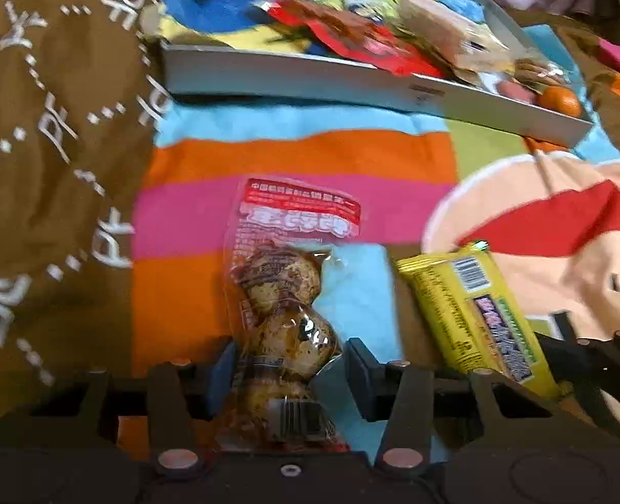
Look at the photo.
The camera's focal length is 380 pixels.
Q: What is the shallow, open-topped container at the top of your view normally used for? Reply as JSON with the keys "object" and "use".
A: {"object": "tray", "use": "holding or carrying small items together"}
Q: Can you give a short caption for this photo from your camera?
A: Packaged snacks on a colourful patterned cloth
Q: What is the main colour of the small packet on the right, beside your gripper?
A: Yellow
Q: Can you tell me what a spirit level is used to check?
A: A spirit level is used to check whether a surface is perfectly horizontal or vertical.
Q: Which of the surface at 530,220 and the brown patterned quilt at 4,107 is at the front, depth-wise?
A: The brown patterned quilt at 4,107.
